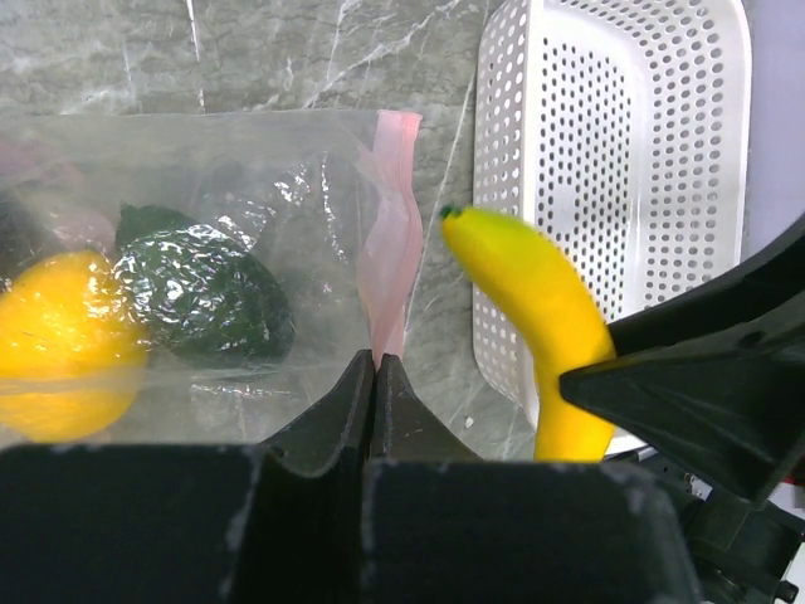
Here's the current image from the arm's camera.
Q1. Estimate depth: the yellow round fruit located at <73, 351>.
A1. Looks like 22.0 centimetres.

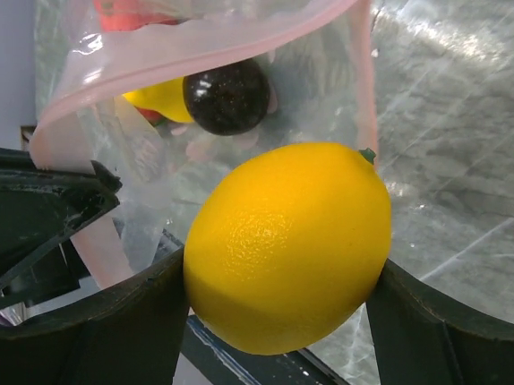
Q2. Estimate depth: the yellow fruit located at <288, 242>.
A2. Looks like 10.5 centimetres.

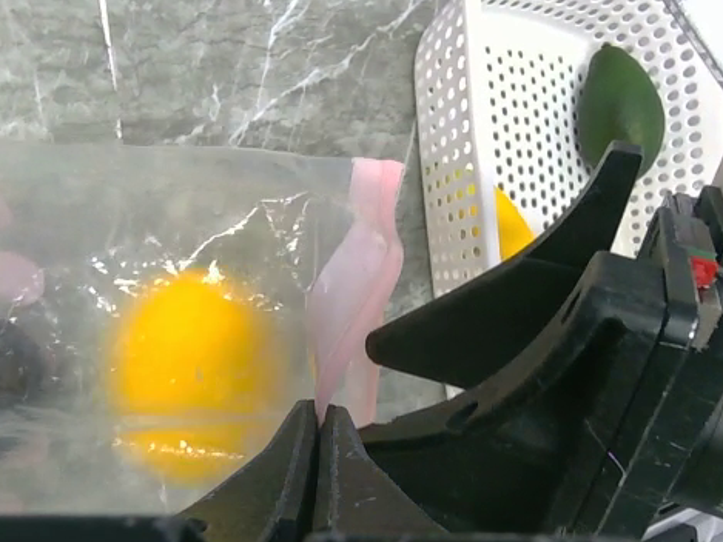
Q3. Estimate depth: the yellow fruit located at <199, 361>.
A3. Looks like 32.3 centimetres.

